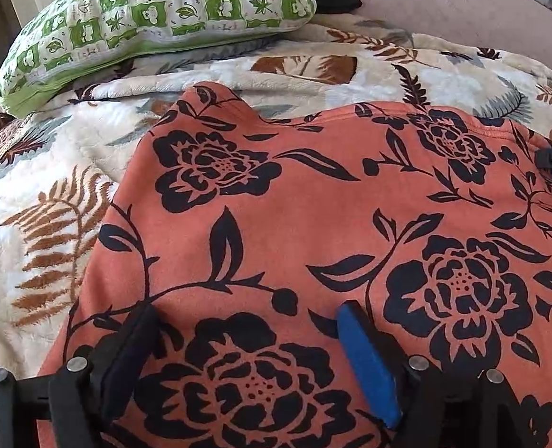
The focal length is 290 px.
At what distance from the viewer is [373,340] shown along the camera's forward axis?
0.282ft

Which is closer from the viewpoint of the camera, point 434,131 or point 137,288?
point 137,288

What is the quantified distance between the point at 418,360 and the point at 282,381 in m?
0.048

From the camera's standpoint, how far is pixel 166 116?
0.586ft

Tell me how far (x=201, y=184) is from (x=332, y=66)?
0.251 m

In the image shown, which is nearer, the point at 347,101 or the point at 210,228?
the point at 210,228

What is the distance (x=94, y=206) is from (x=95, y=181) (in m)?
0.021

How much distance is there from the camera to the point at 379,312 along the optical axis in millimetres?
109

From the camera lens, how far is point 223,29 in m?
0.316

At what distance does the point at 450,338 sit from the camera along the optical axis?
96 millimetres

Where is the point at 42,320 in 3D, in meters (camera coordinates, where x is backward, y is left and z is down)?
(-0.125, 0.136, 0.058)

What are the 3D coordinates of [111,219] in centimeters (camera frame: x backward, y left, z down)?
(-12.3, 7.8, -0.2)

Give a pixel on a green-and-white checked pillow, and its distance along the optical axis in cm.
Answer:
[161,12], 27.6 cm

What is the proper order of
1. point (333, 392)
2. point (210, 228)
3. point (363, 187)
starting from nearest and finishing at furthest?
1. point (333, 392)
2. point (210, 228)
3. point (363, 187)

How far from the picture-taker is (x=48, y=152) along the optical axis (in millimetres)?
255

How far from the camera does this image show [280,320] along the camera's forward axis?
0.356 ft

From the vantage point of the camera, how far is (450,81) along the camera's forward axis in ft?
0.974

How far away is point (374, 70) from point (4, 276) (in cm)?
42.2
